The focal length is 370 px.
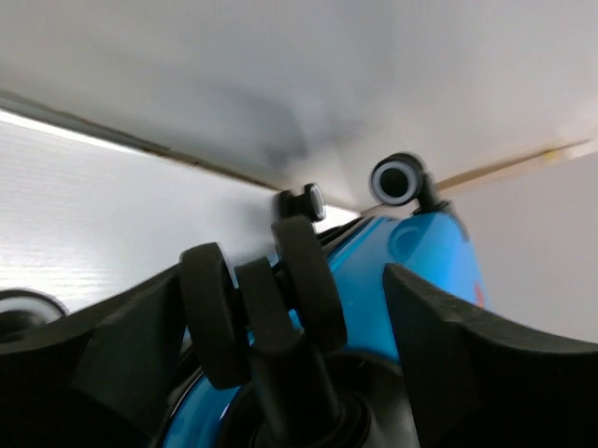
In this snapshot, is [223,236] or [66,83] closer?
[66,83]

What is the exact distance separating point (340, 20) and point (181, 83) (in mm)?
127

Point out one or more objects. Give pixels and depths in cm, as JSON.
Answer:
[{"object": "black double wheel", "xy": [262, 298], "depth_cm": 11.3}]

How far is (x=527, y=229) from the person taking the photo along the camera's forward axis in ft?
2.143

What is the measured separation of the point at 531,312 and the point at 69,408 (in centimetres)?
73.8

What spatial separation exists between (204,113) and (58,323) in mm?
270

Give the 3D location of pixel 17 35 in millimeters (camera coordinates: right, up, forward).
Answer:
(-167, 114, 213)

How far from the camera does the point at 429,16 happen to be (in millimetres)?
253

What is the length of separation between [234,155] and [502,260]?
53.6cm

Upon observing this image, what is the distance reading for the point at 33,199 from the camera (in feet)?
0.777

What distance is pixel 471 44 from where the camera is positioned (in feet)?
0.958

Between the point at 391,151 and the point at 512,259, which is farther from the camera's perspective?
the point at 512,259

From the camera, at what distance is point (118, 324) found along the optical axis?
87 mm

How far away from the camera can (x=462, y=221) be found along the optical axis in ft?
2.341

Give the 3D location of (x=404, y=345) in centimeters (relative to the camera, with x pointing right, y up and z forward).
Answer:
(3.3, -3.8, 11.9)

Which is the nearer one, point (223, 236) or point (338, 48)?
point (338, 48)

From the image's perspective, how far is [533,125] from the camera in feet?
1.621

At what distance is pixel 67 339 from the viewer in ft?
0.237
